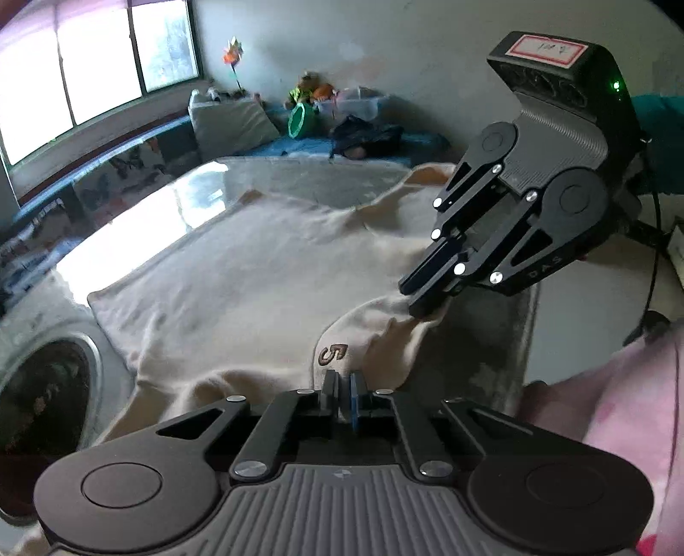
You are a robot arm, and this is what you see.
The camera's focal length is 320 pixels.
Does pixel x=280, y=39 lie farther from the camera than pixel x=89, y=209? yes
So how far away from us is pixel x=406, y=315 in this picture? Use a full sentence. The scene depth at pixel x=406, y=315 is 21 cm.
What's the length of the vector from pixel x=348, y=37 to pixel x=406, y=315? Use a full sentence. Measured point to point, pixel x=348, y=37 and pixel x=406, y=315 are 227 cm apart.
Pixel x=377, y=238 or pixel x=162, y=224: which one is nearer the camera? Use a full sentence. Between pixel x=377, y=238 and pixel x=162, y=224, the one more in the foreground is pixel x=377, y=238.
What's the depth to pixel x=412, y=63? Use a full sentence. Pixel x=412, y=63 appears at a camera distance of 155 cm.
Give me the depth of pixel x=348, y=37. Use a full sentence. The camera's distance to pixel x=348, y=37 comes out to 161 cm.
